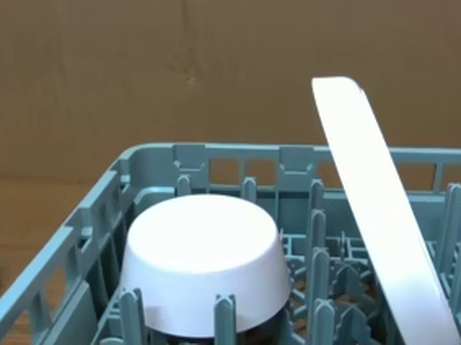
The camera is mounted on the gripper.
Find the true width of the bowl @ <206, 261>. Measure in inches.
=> Around 4.1 inches.
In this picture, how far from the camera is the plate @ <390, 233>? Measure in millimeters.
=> Around 222 millimeters.
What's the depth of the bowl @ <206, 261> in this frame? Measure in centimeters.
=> Around 31.5 centimeters.
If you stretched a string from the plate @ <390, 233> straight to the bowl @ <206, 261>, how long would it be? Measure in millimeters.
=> Around 124 millimeters.
